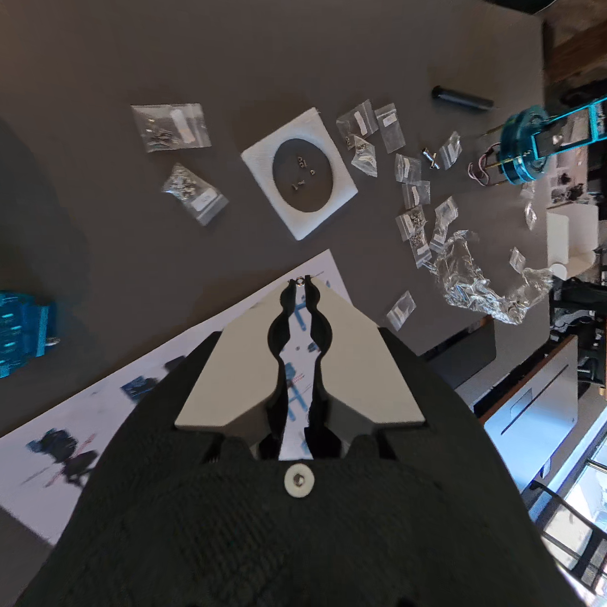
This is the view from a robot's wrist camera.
Question: closest to cam between the surface at (x=508, y=231) and the surface at (x=46, y=477)? Reply in plain English.
Answer: That would be the surface at (x=46, y=477).

Question: Is the surface at (x=106, y=490) in front of the surface at (x=570, y=511), as seen from the camera?
Answer: Yes

Question: The surface at (x=3, y=519) is how far from the surface at (x=46, y=477)? Reply in plain English.
Answer: Looks like 4.2 cm.

